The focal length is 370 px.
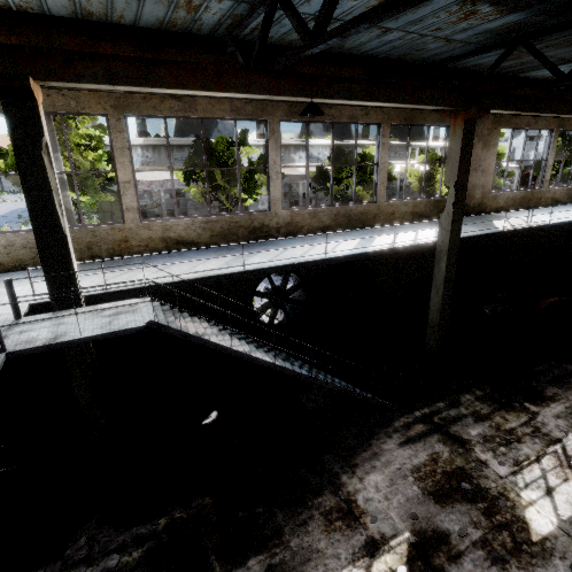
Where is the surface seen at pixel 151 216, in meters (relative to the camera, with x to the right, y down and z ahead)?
(-15.00, -7.88, 41.76)

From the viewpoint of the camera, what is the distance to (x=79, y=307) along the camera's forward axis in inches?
278

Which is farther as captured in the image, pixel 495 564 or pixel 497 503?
pixel 497 503

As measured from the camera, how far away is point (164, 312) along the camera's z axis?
23.7 feet

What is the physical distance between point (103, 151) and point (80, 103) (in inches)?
687

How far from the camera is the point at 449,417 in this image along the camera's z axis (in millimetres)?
9704

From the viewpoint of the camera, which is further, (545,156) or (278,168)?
(545,156)

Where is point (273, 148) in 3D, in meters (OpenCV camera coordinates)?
(-0.34, -4.06, 10.75)

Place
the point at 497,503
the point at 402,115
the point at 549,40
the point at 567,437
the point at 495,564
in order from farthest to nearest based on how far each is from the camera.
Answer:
the point at 402,115 → the point at 549,40 → the point at 567,437 → the point at 497,503 → the point at 495,564

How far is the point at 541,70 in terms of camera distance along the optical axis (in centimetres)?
1298

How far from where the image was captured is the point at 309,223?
1202 centimetres

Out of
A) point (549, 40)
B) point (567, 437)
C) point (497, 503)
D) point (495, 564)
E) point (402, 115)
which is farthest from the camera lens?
point (402, 115)

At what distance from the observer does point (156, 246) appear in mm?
10256

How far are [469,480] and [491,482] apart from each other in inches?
17.6

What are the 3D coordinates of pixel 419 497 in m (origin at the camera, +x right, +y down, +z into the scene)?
(2.77, 4.34, 7.55)

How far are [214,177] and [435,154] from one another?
70.8 ft

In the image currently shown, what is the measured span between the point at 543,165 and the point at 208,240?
16.0 m

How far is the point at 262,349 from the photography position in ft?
26.6

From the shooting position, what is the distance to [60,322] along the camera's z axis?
640cm

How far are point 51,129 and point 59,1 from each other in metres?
5.86

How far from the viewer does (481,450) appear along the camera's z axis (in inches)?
339

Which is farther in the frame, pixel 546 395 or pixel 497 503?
pixel 546 395

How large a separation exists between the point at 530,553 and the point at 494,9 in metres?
10.7
